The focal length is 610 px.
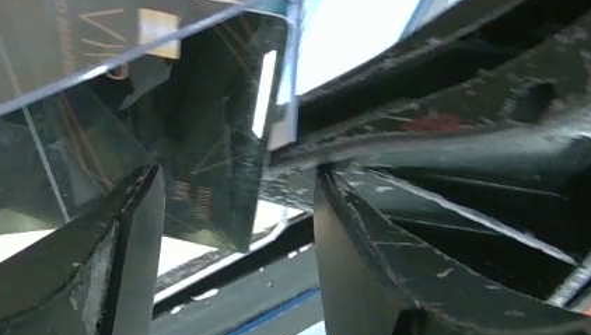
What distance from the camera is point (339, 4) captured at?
0.691 feet

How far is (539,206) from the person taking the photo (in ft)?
0.465

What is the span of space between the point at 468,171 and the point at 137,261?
76mm

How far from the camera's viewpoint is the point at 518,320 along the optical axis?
0.067 metres

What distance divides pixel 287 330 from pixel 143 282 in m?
0.336

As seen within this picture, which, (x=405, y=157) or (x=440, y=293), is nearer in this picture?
(x=440, y=293)

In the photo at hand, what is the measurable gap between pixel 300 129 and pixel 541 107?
0.066m

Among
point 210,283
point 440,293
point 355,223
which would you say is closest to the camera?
point 440,293

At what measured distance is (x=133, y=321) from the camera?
0.358 ft

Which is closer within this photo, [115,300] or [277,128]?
[115,300]

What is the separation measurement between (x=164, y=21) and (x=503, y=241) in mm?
97

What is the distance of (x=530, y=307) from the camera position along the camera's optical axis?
0.241ft

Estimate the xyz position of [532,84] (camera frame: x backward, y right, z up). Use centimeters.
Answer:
(-11.3, 4.3, 1.5)

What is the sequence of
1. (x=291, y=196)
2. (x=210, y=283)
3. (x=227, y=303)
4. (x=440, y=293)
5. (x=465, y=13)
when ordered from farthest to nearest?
(x=227, y=303) → (x=210, y=283) → (x=291, y=196) → (x=465, y=13) → (x=440, y=293)

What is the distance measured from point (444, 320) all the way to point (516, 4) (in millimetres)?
85

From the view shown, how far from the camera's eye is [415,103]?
134 mm

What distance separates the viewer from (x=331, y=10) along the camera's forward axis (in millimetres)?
210

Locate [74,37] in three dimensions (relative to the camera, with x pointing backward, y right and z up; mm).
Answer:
(-119, -46, 27)

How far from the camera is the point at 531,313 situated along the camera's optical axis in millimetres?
72

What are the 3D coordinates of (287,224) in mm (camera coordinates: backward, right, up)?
(-342, -5, -31)

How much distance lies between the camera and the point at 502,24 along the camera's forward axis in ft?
0.431

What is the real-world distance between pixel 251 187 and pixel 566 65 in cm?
8.3

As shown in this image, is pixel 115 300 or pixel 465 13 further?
pixel 465 13
